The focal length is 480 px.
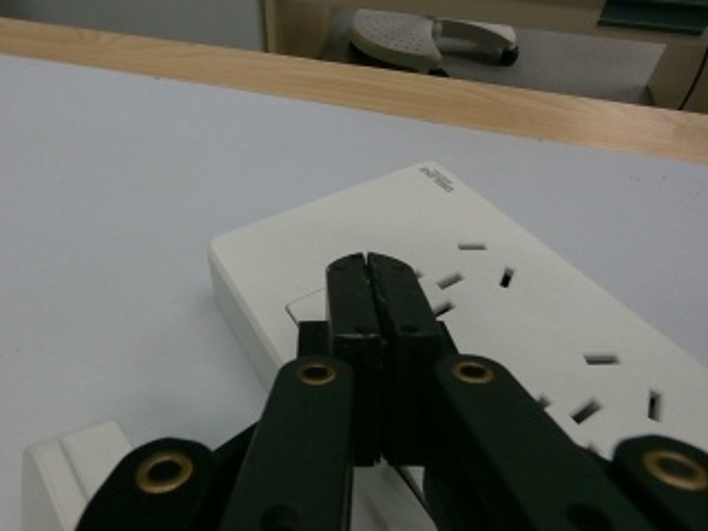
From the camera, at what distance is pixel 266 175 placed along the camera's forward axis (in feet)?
0.654

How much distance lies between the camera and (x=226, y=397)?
12.9 cm

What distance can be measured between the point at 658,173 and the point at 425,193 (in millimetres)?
125

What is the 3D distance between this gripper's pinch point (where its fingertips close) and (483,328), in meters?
0.032

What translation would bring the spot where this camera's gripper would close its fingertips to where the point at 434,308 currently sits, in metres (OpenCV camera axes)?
(0.018, 0.004, 0.011)

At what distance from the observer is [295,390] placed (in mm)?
65

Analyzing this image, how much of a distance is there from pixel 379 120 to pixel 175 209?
0.109 metres

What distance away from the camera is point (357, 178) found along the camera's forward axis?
202 mm

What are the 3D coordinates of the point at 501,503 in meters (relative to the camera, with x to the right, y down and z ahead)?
(0.016, 0.025, 0.052)

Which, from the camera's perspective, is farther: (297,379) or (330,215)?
(330,215)

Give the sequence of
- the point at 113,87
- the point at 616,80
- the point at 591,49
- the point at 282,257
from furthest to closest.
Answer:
the point at 591,49
the point at 616,80
the point at 113,87
the point at 282,257

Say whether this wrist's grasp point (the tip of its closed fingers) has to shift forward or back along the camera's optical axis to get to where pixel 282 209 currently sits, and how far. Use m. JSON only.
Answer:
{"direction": "forward", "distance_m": 0.073}

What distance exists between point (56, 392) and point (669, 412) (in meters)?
0.150

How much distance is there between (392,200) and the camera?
0.154m

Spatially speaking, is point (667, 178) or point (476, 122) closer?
point (667, 178)

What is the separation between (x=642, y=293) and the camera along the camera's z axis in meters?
0.166

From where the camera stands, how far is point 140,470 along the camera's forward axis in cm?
5.3

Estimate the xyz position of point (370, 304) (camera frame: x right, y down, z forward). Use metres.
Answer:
(0.003, 0.007, 0.085)

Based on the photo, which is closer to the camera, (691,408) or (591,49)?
(691,408)

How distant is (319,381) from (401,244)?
78 millimetres

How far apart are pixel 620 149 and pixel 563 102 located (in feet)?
0.170

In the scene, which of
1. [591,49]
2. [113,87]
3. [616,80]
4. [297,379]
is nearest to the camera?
[297,379]

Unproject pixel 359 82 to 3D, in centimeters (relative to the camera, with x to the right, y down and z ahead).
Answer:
(0.3, -11.7, 31.0)

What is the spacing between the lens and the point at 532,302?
0.417 feet

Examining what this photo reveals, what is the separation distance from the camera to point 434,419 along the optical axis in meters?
0.070

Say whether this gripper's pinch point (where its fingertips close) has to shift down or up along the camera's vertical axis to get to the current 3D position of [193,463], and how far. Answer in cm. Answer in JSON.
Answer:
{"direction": "down", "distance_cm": 1.6}

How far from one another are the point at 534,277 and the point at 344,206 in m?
0.059
